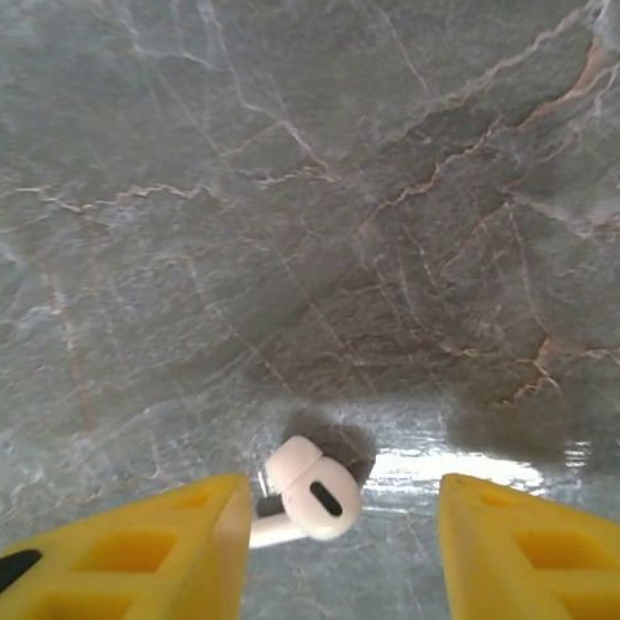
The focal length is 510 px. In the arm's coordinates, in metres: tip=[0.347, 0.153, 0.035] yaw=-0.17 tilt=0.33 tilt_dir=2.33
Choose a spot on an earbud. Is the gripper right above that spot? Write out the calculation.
Earbud: pixel (309, 492)
Where the gripper would land: (365, 447)
Offset right in the picture ≈ -0.008 m
Offset up in the picture ≈ -0.005 m
Picture right, in the arm's axes = (cos(yaw), sin(yaw)) = (cos(-0.17), sin(-0.17)) = (0.986, -0.169)
Picture up, in the arm's axes = (-sin(yaw), cos(yaw)) = (0.169, 0.986)
Move = offset right · picture right + offset up · picture up = -0.008 · (0.986, -0.169) + (-0.005) · (0.169, 0.986) = (-0.009, -0.004) m
Target = tip + move = (0.347, 0.153) + (-0.009, -0.004) = (0.338, 0.149) m
Distance to move = √((-0.009)² + (-0.004)²) = 0.010 m
Lined up (within 0.02 m)? 0.010 < 0.02, so yes
